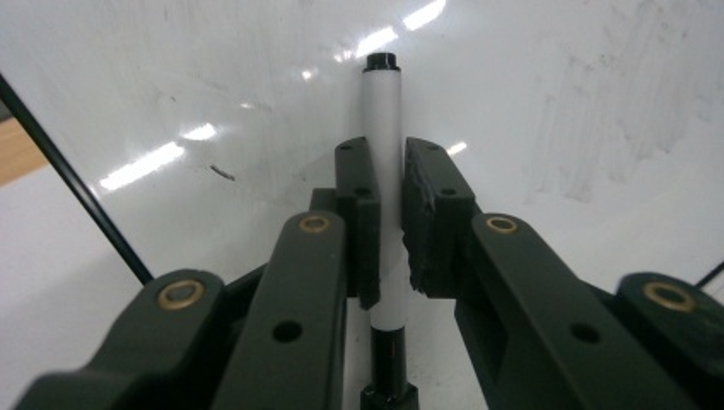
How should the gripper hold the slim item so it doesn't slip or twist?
Firmly around its middle, kept upright

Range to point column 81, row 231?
231 mm.

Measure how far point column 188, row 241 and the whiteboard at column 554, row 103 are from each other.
123 mm.

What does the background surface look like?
A glossy white surface with smudges

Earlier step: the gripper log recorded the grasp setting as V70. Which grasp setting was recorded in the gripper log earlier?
V70

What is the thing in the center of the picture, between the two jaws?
A white marker with black ends

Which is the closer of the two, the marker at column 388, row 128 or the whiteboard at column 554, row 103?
The marker.

